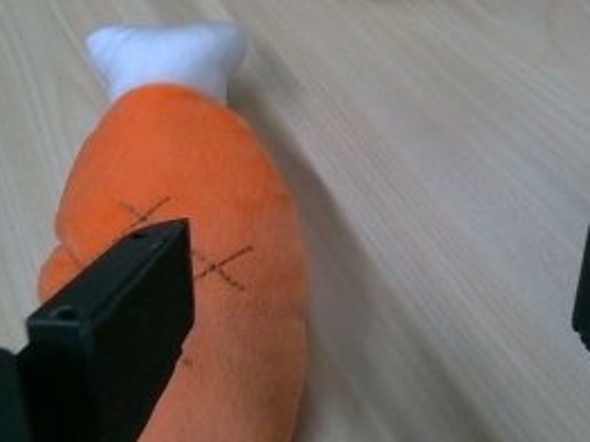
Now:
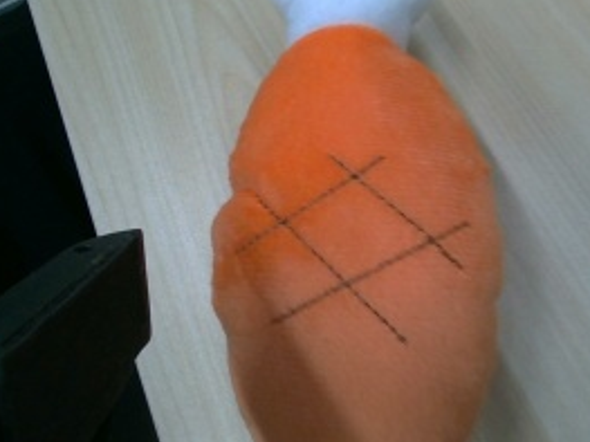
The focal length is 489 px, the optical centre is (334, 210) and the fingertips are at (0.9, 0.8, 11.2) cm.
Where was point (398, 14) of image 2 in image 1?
[205, 69]
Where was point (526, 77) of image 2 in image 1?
[350, 108]
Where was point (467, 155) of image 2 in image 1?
[256, 187]
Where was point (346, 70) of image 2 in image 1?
[142, 125]
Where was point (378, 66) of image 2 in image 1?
[173, 117]
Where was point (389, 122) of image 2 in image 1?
[177, 166]
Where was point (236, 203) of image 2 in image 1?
[52, 257]
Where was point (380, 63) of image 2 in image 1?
[176, 115]
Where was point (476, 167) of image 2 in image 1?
[266, 195]
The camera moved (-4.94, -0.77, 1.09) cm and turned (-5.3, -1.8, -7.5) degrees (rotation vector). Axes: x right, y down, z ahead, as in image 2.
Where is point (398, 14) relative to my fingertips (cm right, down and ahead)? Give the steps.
Same point in image 1: (205, 69)
Lens distortion: small
Corrected for the turn = (205, 69) rotated by (5.3, 1.8, 7.5) degrees = (240, 5)
Shift in x = 240 − 398 = -158 px
Pixels from centre = 240 − 334 = -94 px
Depth = (focal length × move right − pixels from centre × move ahead) / shift = (489 × (-4.94) − (-94) × 1.09) / (-158) = (-2415.66 − (-102.46)) / (-158) = -2313.2 / (-158) = 14.6 cm
Right of the camera = (x − centre x) × depth / focal length = (398 − 334) × 14.6 / 489 = 1.9 cm
Down from the camera = (y − centre y) × depth / focal length = (14 − 210) × 14.6 / 489 = -5.9 cm
From the fingertips = (right, down, depth) − fingertips = (1.9, -5.9, 14.6) − (0.9, 0.8, 11.2) = (1.0, -6.7, 3.4) cm
Would closing now pinch that exact spot? no
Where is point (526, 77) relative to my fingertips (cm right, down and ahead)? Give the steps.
Same point in image 1: (350, 108)
Lens distortion: small
Corrected for the turn = (350, 108) rotated by (5.3, 1.8, 7.5) degrees = (382, 64)
Shift in x = 382 − 526 = -144 px
Pixels from centre = 382 − 334 = 48 px
Depth = (focal length × move right − pixels from centre × move ahead) / shift = (489 × (-4.94) − 48 × 1.09) / (-144) = (-2415.66 − 52.32) / (-144) = -2467.98 / (-144) = 17.1 cm
Right of the camera = (x − centre x) × depth / focal length = (526 − 334) × 17.1 / 489 = 6.7 cm
Down from the camera = (y − centre y) × depth / focal length = (77 − 210) × 17.1 / 489 = -4.7 cm
From the fingertips = (right, down, depth) − fingertips = (6.7, -4.7, 17.1) − (0.9, 0.8, 11.2) = (5.8, -5.5, 5.9) cm
Would closing now pinch that exact spot? no
